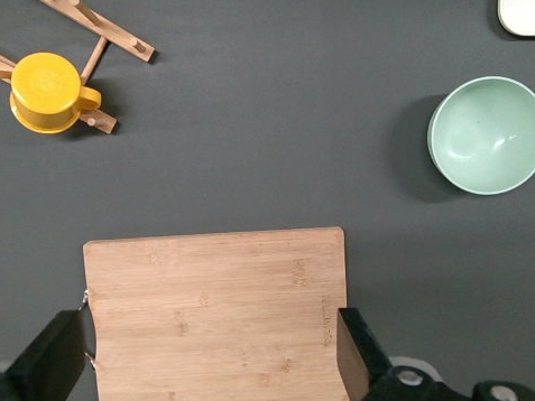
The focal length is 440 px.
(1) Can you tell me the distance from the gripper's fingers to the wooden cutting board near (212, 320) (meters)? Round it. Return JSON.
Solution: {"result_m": 0.41}
